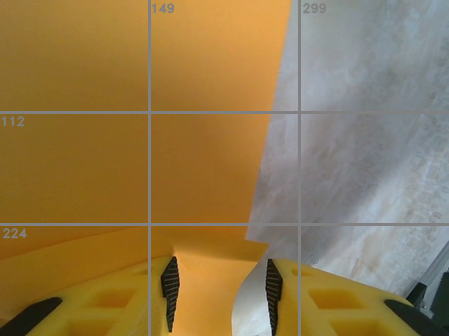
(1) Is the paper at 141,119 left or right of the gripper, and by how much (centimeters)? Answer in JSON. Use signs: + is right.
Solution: {"right_cm": -2.2}
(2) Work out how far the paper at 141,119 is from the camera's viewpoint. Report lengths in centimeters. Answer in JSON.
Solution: {"estimate_cm": 7.3}
